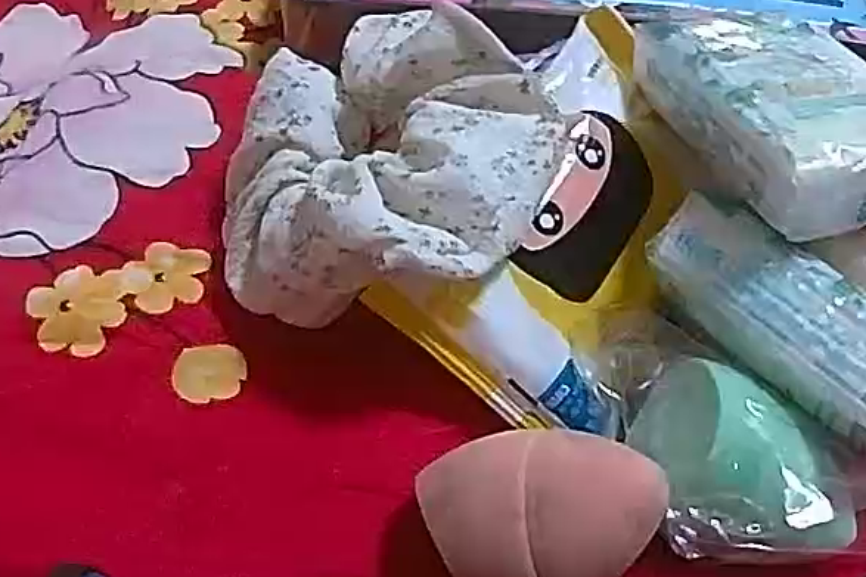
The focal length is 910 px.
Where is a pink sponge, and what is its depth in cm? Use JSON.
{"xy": [537, 521], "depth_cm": 16.6}
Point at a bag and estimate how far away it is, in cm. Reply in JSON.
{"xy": [729, 462], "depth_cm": 18.4}
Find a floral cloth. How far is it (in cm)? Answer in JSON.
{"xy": [390, 167], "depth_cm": 20.1}
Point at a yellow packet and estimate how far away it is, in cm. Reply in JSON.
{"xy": [582, 226], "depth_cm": 22.1}
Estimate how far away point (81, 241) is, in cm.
22.8
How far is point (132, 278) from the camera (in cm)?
22.6
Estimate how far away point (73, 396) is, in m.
0.206
